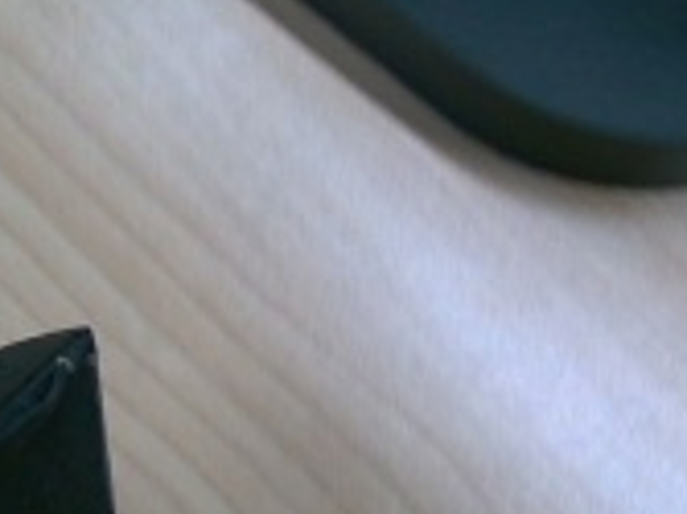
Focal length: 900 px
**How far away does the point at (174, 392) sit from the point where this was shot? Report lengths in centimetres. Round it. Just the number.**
21

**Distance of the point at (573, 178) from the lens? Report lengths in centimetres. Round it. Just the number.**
22

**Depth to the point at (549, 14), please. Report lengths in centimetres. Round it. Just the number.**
23

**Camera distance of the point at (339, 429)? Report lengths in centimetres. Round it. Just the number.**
20

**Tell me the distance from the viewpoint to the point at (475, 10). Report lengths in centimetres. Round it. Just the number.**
23

